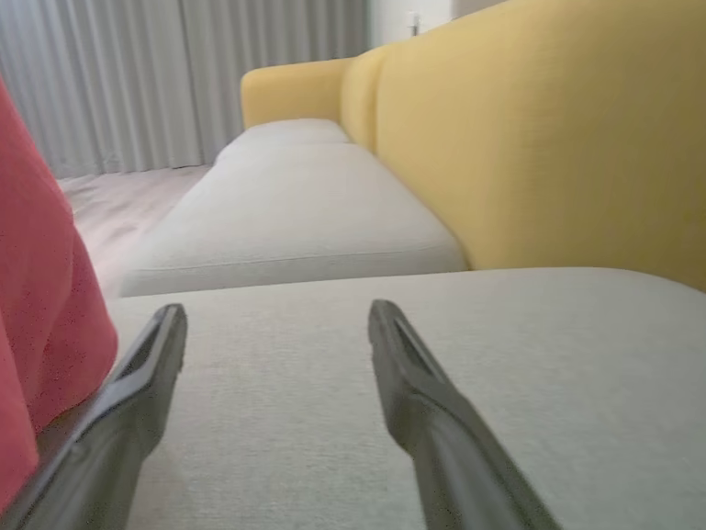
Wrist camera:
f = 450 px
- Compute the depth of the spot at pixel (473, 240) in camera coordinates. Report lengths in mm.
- Approximately 752 millimeters
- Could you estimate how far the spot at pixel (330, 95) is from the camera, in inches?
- Approximately 111.3 inches
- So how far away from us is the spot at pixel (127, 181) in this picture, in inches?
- Approximately 128.3 inches
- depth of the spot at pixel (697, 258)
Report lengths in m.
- Approximately 0.679 meters
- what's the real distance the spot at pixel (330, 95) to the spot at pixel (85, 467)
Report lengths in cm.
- Approximately 297.0 centimeters
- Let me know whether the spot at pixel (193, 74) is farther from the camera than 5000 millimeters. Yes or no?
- No
